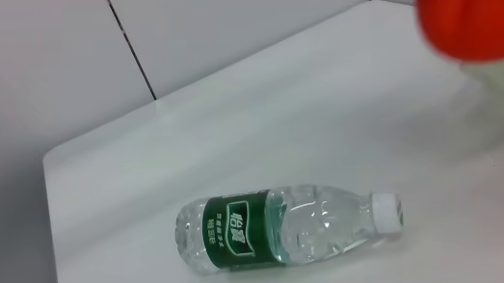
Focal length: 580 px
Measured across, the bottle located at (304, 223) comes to 6.0 centimetres.
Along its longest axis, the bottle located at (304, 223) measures 18.0 centimetres.
